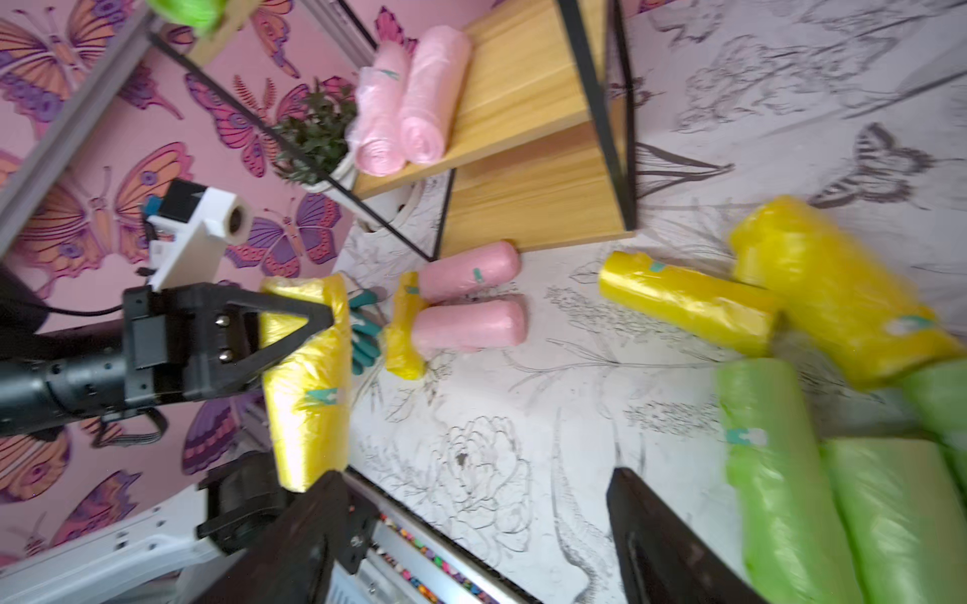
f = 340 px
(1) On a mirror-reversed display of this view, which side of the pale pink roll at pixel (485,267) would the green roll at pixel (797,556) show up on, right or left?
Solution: Left.
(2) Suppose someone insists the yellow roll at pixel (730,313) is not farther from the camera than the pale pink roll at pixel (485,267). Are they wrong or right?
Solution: Right.
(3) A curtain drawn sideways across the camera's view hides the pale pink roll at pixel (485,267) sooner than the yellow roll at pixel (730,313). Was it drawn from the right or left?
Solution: Left.
